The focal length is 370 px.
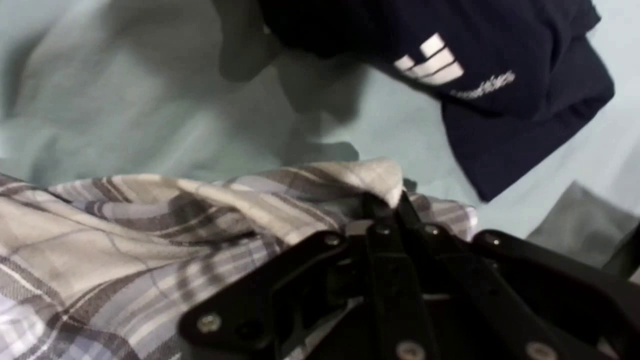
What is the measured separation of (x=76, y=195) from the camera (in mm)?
204

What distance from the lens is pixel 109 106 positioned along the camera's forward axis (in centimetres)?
23.2

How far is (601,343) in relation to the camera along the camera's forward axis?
0.300 ft

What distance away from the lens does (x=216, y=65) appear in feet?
0.771

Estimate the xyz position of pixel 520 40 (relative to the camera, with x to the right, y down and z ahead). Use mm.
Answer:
(103, -74, 192)

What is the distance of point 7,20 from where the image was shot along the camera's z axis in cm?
21.8

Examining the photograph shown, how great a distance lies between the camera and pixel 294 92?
23.9cm

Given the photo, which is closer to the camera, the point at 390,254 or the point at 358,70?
the point at 390,254

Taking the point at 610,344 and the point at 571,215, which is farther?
the point at 571,215

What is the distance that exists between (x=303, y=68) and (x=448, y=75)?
0.091 metres

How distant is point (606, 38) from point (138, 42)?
12.48 inches

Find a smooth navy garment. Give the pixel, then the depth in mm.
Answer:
(515, 109), 225 mm

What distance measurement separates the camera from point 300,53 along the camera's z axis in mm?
239

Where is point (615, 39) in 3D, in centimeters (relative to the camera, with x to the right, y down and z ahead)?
(20.6, -10.0, 25.8)

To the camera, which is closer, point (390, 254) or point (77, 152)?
point (390, 254)

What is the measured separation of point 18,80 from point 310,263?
234 millimetres

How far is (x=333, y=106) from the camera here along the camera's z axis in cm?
24.2

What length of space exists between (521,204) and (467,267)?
0.611ft
